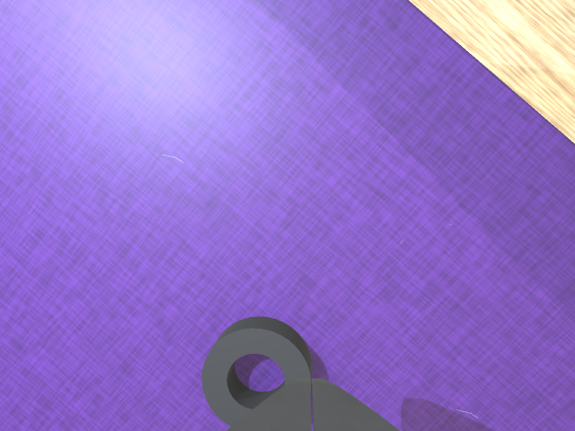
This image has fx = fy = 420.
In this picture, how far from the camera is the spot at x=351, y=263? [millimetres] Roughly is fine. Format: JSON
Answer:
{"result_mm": 235}
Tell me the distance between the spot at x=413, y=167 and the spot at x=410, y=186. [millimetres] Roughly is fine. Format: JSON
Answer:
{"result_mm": 10}
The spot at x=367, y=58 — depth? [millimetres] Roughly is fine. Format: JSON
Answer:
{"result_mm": 223}
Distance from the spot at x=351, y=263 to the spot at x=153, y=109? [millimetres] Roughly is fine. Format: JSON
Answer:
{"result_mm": 142}
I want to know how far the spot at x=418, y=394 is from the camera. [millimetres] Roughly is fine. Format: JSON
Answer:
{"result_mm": 239}
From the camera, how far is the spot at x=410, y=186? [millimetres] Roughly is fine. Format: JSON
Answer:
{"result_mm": 228}
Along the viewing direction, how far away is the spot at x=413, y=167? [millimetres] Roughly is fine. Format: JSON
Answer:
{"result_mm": 227}
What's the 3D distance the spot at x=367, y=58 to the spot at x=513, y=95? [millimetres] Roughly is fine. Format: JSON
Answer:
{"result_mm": 79}
